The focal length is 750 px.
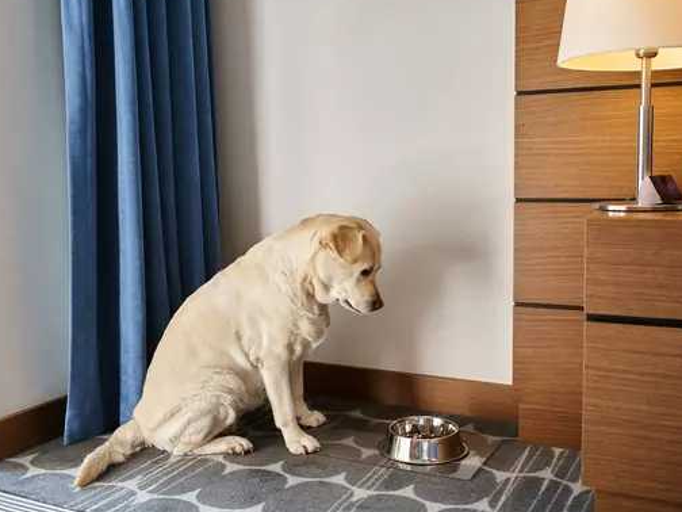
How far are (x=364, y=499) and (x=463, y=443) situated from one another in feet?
1.47

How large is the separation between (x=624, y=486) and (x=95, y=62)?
2081mm

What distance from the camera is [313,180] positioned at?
288cm

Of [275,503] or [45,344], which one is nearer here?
[275,503]

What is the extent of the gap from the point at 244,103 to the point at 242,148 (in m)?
0.18

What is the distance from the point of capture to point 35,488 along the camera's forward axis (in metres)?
2.14

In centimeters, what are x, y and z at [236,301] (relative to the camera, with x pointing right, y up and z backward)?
(-34, -14, -237)

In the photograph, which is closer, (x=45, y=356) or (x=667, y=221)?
(x=667, y=221)

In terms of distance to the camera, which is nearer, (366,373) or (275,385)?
(275,385)

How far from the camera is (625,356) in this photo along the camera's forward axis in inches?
65.6

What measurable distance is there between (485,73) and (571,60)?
548mm

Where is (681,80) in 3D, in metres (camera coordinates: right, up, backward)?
(0.95, 0.49, -2.10)

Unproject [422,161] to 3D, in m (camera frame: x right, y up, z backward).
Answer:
(0.29, 0.33, -2.65)

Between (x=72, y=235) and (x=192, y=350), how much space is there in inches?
21.9

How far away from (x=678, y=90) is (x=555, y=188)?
0.43m

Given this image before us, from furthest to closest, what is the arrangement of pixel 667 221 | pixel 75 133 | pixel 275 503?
pixel 75 133 > pixel 275 503 > pixel 667 221

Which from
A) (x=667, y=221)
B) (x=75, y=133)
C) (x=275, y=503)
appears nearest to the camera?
(x=667, y=221)

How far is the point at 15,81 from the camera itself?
2.38m

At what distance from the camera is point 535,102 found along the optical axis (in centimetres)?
227

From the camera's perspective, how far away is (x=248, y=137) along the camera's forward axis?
3013 mm

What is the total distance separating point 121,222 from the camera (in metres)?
2.55

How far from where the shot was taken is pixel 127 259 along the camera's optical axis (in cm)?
254

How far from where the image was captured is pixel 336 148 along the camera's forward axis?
2.81 m
